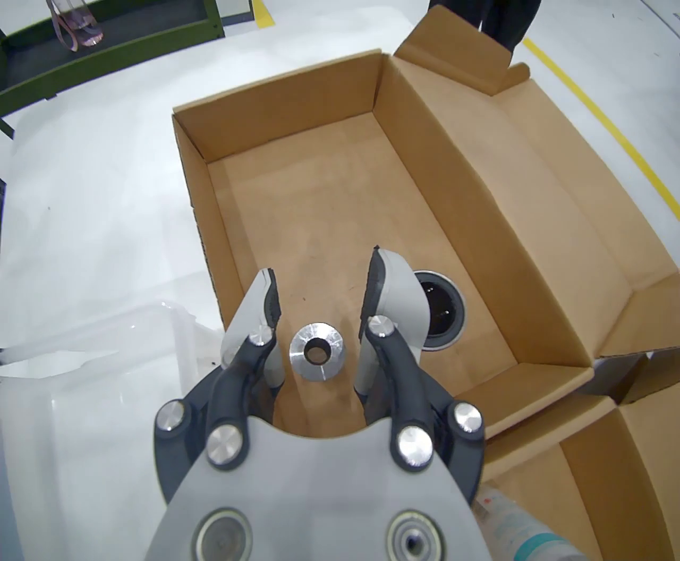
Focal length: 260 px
Q1. Please report the distance between the lens and point (309, 432).
A1. 19.7 cm.

Q2. So how far away from us is point (218, 298) in this picture?
A2. 16.7 cm.

Q3. Is distance camera to point (149, 288) smaller than 38 cm? (Y/N)
A3. Y.

Q4. Which of point (476, 282) and point (234, 534) is at the greater distance from the camera?
A4. Point (476, 282).

Q5. Tell me the distance between the camera and point (438, 188).
A5. 23.3 cm.

Q6. What distance is point (483, 387) from the camera at?
A6. 19.6 cm.

